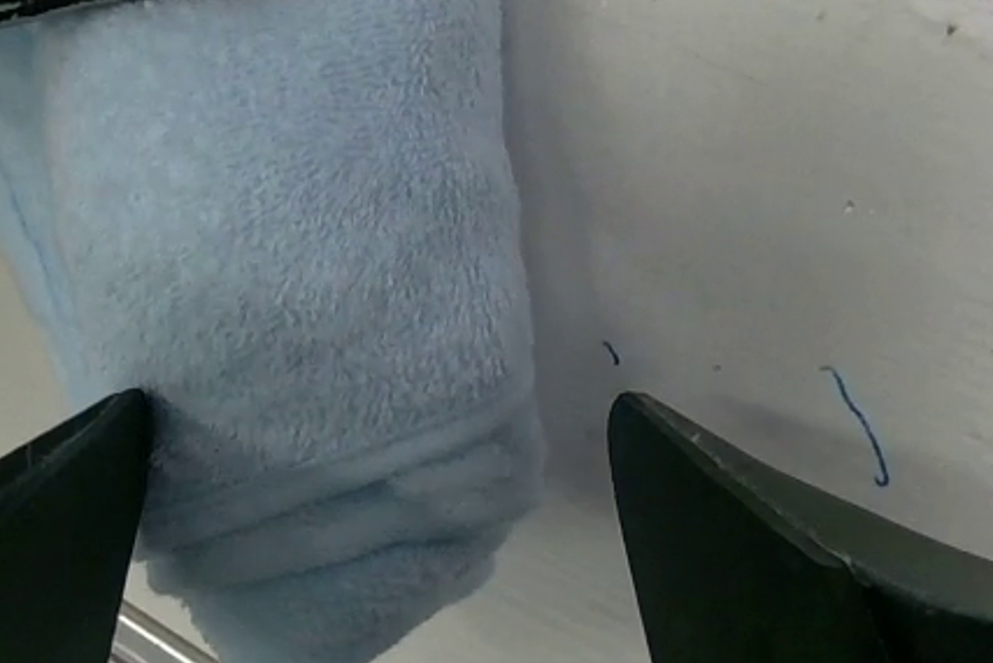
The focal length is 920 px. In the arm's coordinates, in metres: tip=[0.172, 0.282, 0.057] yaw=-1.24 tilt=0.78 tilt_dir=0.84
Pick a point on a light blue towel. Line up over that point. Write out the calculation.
Light blue towel: at (252, 196)
Going straight down, the gripper lands at: (377, 415)
Error right in the picture: about -0.016 m
Error up in the picture: about 0.036 m
Picture right, in the arm's axes = (cos(yaw), sin(yaw)) = (cos(-1.24), sin(-1.24)) = (0.325, -0.946)
Picture up, in the arm's axes = (-sin(yaw), cos(yaw)) = (0.946, 0.325)
Move = error right * picture right + error up * picture up = -0.016 * (0.325, -0.946) + 0.036 * (0.946, 0.325) = (0.029, 0.027) m
Target = tip + move = (0.172, 0.282) + (0.029, 0.027) = (0.201, 0.309) m
Length of the move = sqrt(0.029^2 + 0.027^2) = 0.040 m
Lined up before the move (within 0.02 m)? 0.040 >= 0.02, so no
